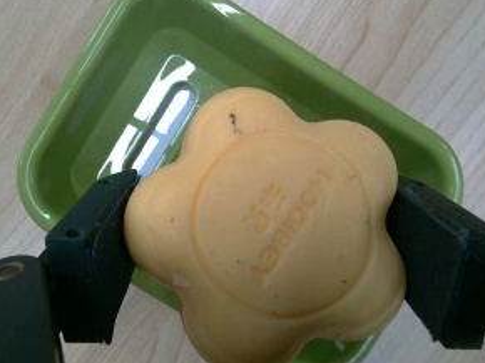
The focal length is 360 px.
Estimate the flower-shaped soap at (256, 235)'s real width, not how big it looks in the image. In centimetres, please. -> ~5.5 cm
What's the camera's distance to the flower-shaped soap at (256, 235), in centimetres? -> ~6.7 cm
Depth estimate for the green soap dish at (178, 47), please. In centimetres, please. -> ~13.1 cm
